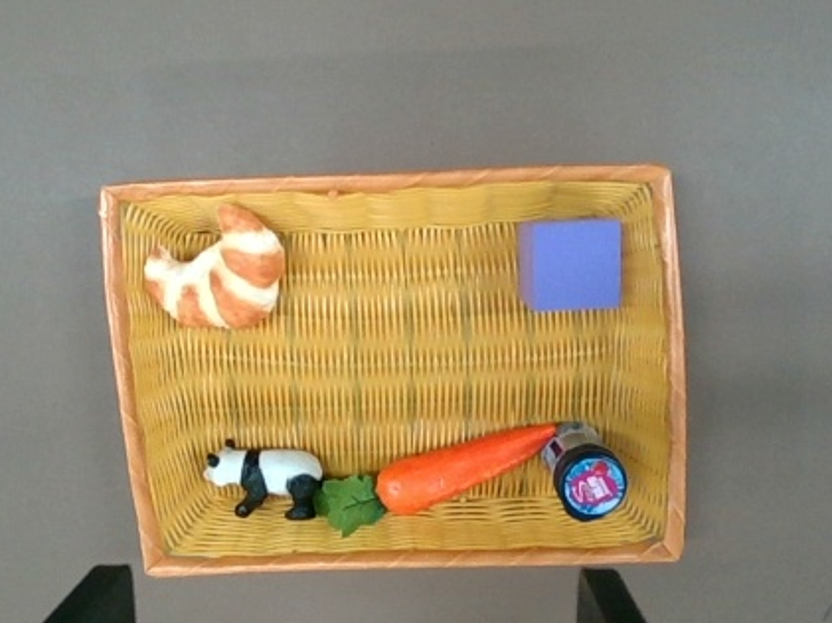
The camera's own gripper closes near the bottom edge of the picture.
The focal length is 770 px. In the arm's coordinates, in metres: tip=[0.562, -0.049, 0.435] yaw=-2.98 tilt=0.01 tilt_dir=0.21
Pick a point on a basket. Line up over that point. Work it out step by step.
Basket: at (400, 347)
Where the gripper would land: (398, 355)
Offset right in the picture ≈ 0.001 m
Offset up in the picture ≈ 0.007 m
Picture right, in the arm's axes = (cos(yaw), sin(yaw)) = (cos(-2.98), sin(-2.98)) = (-0.987, -0.161)
Picture up, in the arm's axes = (-sin(yaw), cos(yaw)) = (0.161, -0.987)
Move = offset right × picture right + offset up × picture up = 0.001 × (-0.987, -0.161) + 0.007 × (0.161, -0.987) = (0.000, -0.007) m
Goal = tip + move = (0.562, -0.049) + (0.000, -0.007) = (0.562, -0.056) m
Distance to move = √(0.000² + (-0.007)²) = 0.007 m
Lined up already (within 0.02 m)? 0.007 < 0.02, so yes
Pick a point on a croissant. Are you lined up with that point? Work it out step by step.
Croissant: at (224, 287)
Where the gripper would land: (398, 355)
Offset right in the picture ≈ -0.121 m
Offset up in the picture ≈ 0.057 m
Picture right, in the arm's axes = (cos(yaw), sin(yaw)) = (cos(-2.98), sin(-2.98)) = (-0.987, -0.161)
Picture up, in the arm's axes = (-sin(yaw), cos(yaw)) = (0.161, -0.987)
Move = offset right × picture right + offset up × picture up = -0.121 × (-0.987, -0.161) + 0.057 × (0.161, -0.987) = (0.129, -0.037) m
Goal = tip + move = (0.562, -0.049) + (0.129, -0.037) = (0.691, -0.086) m
Distance to move = √(0.129² + (-0.037)²) = 0.134 m
Lined up (within 0.02 m)? 0.134 ≥ 0.02, so no
